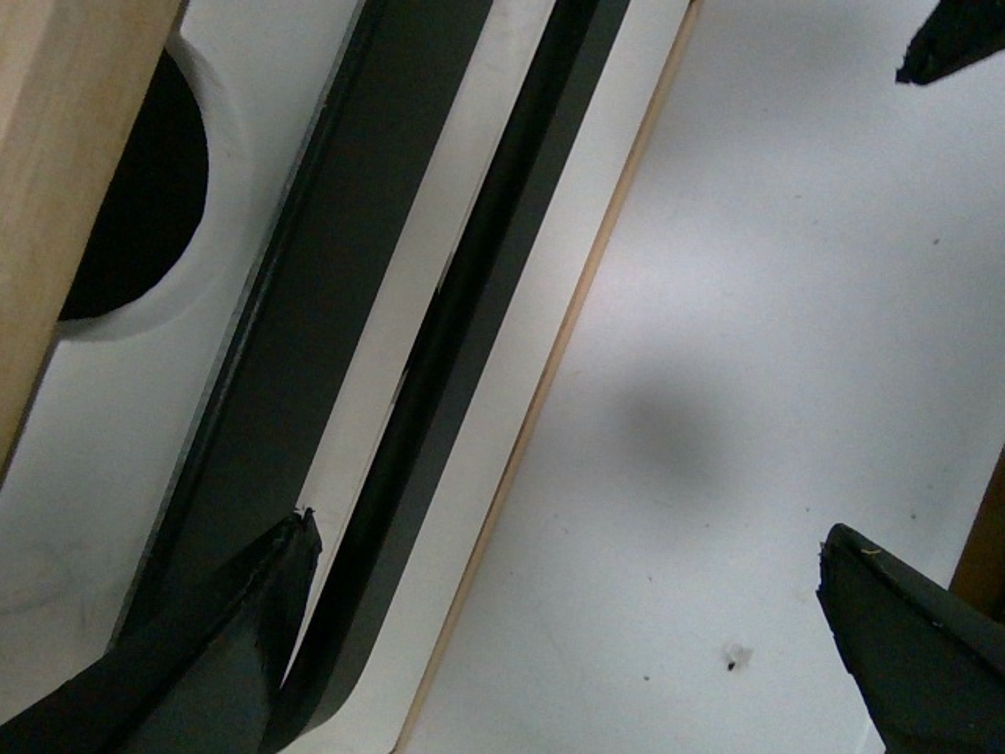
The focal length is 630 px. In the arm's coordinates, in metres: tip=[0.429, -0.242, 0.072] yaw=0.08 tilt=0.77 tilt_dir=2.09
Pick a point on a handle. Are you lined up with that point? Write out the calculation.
Handle: at (471, 330)
Where the gripper would land if lowered vertically: (672, 502)
Gap right in the picture: about -0.015 m
Gap up in the picture: about 0.031 m
Picture right, in the arm's axes = (cos(yaw), sin(yaw)) = (cos(0.08), sin(0.08)) = (0.997, 0.080)
Picture up, in the arm's axes = (-sin(yaw), cos(yaw)) = (-0.080, 0.997)
Move = gap right * picture right + gap up * picture up = -0.015 * (0.997, 0.080) + 0.031 * (-0.080, 0.997) = (-0.017, 0.030) m
New position = tip + move = (0.429, -0.242) + (-0.017, 0.030) = (0.412, -0.212) m
Length of the move = sqrt((-0.017)^2 + 0.030^2) = 0.034 m
Lined up (within 0.02 m)? 0.034 >= 0.02, so no
